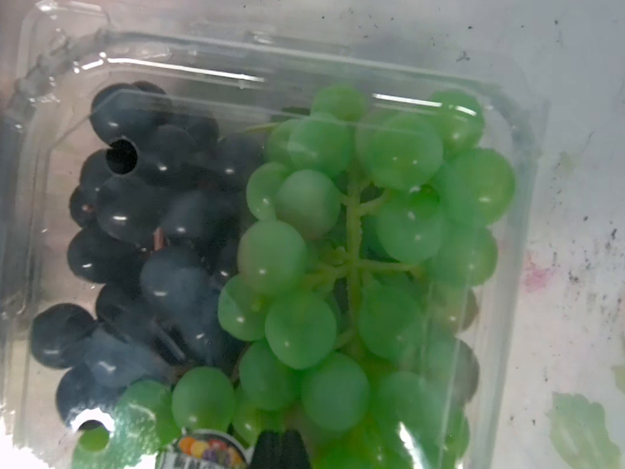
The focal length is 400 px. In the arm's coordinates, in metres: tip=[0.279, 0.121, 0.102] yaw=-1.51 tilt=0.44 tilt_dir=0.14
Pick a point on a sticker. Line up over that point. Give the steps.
Sticker: at (203, 466)
Going straight down, the gripper lands at: (274, 419)
Error right in the picture ≈ -0.017 m
Error up in the picture ≈ -0.006 m
Picture right, in the arm's axes = (cos(yaw), sin(yaw)) = (cos(-1.51), sin(-1.51)) = (0.061, -0.998)
Picture up, in the arm's axes = (-sin(yaw), cos(yaw)) = (0.998, 0.061)
Move = error right × picture right + error up × picture up = -0.017 × (0.061, -0.998) + (-0.006) × (0.998, 0.061) = (-0.007, 0.017) m
Goal = tip + move = (0.279, 0.121) + (-0.007, 0.017) = (0.272, 0.138) m
Distance to move = √((-0.007)² + 0.017²) = 0.018 m
Lined up before the move (within 0.02 m)? 0.018 < 0.02, so yes
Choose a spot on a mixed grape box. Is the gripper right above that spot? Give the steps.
Mixed grape box: at (262, 209)
Going straight down, the gripper lands at: (274, 419)
Error right in the picture ≈ -0.005 m
Error up in the picture ≈ 0.052 m
Picture right, in the arm's axes = (cos(yaw), sin(yaw)) = (cos(-1.51), sin(-1.51)) = (0.061, -0.998)
Picture up, in the arm's axes = (-sin(yaw), cos(yaw)) = (0.998, 0.061)
Move = error right × picture right + error up × picture up = -0.005 × (0.061, -0.998) + 0.052 × (0.998, 0.061) = (0.052, 0.008) m
Goal = tip + move = (0.279, 0.121) + (0.052, 0.008) = (0.331, 0.129) m
Distance to move = √(0.052² + 0.008²) = 0.053 m
Lined up (within 0.02 m)? 0.053 ≥ 0.02, so no
